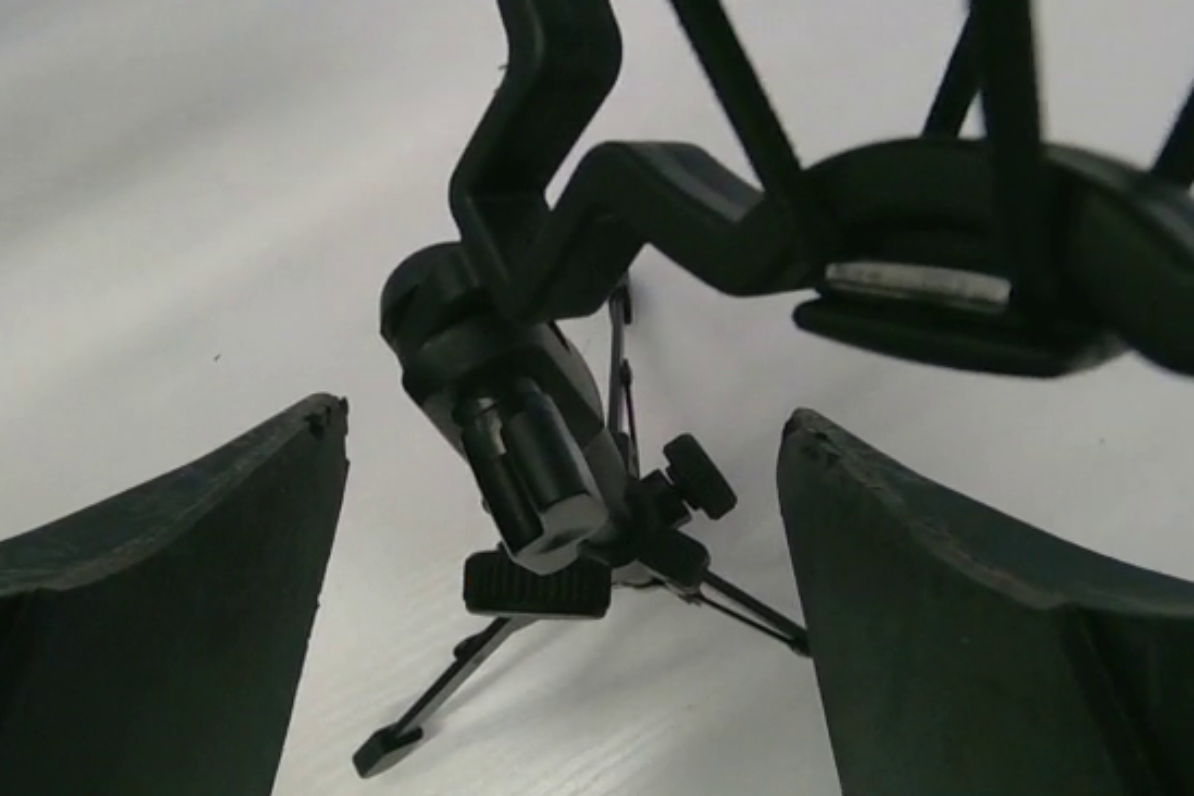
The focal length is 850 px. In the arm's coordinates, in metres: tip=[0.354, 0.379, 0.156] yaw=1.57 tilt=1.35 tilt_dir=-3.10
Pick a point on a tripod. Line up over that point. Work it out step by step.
Tripod: pixel (653, 555)
Where the gripper would land: (557, 423)
Offset right in the image ~ 0.012 m
Offset up in the image ~ -0.012 m
Image right, in the arm's axes = (cos(yaw), sin(yaw)) = (cos(1.57), sin(1.57)) = (0.001, 1.000)
Image up, in the arm's axes = (-sin(yaw), cos(yaw)) = (-1.000, 0.001)
Move = offset right * image right + offset up * image up = 0.012 * (0.001, 1.000) + (-0.012) * (-1.000, 0.001) = (0.012, 0.012) m
Goal = tip + move = (0.354, 0.379) + (0.012, 0.012) = (0.366, 0.391) m
Length of the move = sqrt(0.012**2 + 0.012**2) = 0.017 m
Lined up already (within 0.02 m)? 0.017 < 0.02, so yes
